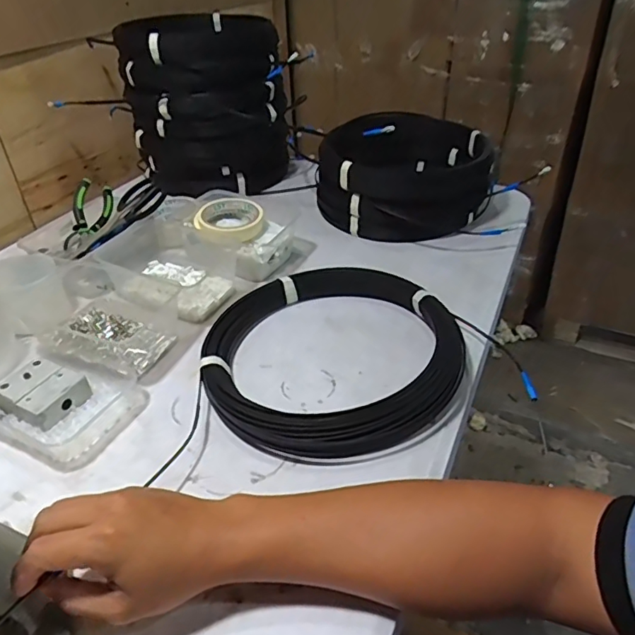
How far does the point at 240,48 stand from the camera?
3.158 ft

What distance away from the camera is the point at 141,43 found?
0.807 m

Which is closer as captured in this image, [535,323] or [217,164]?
[217,164]

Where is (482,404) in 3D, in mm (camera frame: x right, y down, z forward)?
(473, 248, 1491)

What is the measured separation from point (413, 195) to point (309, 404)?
37.1cm

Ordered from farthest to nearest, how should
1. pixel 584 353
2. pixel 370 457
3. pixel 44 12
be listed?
1. pixel 584 353
2. pixel 44 12
3. pixel 370 457

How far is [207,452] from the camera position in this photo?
0.508 meters

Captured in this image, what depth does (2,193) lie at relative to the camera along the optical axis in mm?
935

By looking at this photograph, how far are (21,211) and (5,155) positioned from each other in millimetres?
103

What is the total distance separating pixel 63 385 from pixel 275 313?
0.260 metres

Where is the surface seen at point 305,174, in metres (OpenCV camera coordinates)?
(-0.023, -0.282, 1.025)

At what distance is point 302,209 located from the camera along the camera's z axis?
0.919m

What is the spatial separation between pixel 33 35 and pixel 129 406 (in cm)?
69.6

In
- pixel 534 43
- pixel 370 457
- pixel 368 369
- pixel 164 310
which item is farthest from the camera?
pixel 534 43

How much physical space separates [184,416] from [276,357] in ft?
0.403

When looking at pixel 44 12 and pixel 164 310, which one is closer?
pixel 164 310

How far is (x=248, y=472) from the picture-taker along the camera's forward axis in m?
0.482

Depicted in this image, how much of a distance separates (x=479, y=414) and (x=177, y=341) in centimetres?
104.8

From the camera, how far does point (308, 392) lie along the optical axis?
56.3 cm

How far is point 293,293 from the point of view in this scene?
684 millimetres

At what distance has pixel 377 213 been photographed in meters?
0.782

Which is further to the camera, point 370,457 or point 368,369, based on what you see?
point 368,369

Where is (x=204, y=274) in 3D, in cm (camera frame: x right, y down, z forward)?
(-16.0, -6.1, 73.3)
